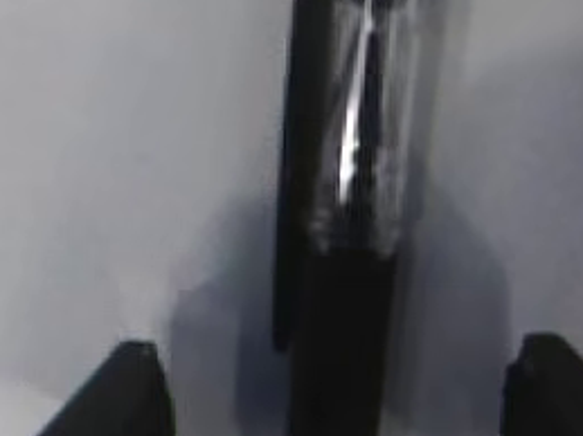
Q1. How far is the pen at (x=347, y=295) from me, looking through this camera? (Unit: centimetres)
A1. Roughly 11.5 cm.

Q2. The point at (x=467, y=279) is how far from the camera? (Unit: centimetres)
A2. 12.2 cm, roughly.

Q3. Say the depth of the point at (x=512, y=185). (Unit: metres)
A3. Roughly 0.118 m from the viewpoint.

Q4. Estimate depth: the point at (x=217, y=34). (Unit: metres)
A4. Estimated at 0.115 m.

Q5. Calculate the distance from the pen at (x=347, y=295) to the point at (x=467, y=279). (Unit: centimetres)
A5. They're about 1.6 cm apart.

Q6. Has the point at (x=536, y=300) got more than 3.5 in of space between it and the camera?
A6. Yes

